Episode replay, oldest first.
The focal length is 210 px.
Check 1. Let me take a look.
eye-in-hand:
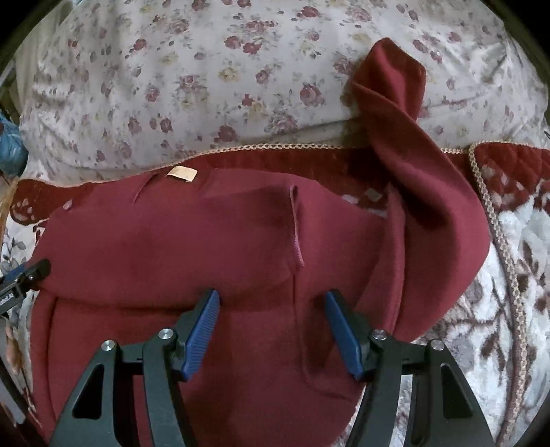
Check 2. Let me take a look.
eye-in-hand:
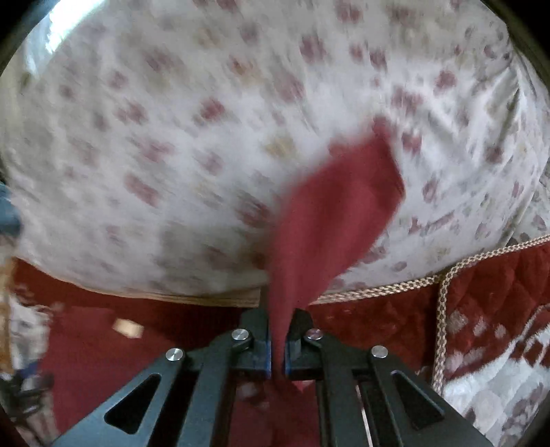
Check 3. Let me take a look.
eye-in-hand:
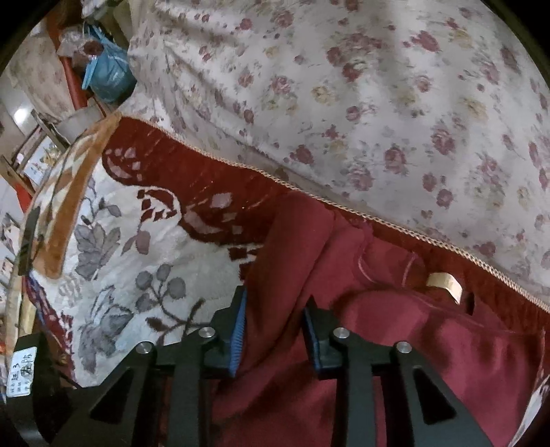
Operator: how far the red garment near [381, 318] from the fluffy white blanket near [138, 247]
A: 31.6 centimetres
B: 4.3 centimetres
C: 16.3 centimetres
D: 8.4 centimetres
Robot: A: 31.6 centimetres
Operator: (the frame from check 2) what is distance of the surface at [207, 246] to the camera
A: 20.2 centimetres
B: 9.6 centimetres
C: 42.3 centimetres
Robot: A: 20.2 centimetres
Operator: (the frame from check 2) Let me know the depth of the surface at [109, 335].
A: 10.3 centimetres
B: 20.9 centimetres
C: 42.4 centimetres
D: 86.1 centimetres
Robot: B: 20.9 centimetres
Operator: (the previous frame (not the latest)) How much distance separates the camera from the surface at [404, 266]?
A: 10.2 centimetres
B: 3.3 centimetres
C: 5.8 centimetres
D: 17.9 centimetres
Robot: D: 17.9 centimetres
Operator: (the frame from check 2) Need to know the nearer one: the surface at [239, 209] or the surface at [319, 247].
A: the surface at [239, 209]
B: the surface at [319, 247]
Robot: B: the surface at [319, 247]
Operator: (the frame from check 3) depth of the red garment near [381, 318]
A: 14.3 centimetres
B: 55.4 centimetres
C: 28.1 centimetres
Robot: A: 14.3 centimetres
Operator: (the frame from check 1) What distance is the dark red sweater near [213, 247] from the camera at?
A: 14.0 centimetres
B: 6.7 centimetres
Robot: A: 14.0 centimetres
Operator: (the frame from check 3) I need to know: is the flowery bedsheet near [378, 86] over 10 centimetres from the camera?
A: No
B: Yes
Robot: B: Yes
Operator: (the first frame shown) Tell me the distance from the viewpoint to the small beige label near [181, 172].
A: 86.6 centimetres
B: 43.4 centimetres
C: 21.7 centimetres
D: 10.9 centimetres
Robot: C: 21.7 centimetres
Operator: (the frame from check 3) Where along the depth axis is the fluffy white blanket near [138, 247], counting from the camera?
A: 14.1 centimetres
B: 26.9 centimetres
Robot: B: 26.9 centimetres
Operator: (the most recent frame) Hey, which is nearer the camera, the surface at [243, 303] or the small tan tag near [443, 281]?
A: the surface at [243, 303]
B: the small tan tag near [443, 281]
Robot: A: the surface at [243, 303]
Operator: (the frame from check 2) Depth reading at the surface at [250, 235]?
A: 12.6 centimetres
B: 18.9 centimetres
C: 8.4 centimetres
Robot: B: 18.9 centimetres
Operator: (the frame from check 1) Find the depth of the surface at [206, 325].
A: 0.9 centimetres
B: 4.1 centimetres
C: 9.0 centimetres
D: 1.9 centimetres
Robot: C: 9.0 centimetres
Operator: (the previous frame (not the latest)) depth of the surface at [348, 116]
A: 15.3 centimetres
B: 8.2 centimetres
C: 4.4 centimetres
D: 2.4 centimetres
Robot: A: 15.3 centimetres
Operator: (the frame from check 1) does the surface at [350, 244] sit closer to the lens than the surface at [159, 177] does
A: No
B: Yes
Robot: B: Yes
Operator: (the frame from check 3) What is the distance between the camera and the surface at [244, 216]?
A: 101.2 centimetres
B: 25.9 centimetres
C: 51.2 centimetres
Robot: B: 25.9 centimetres
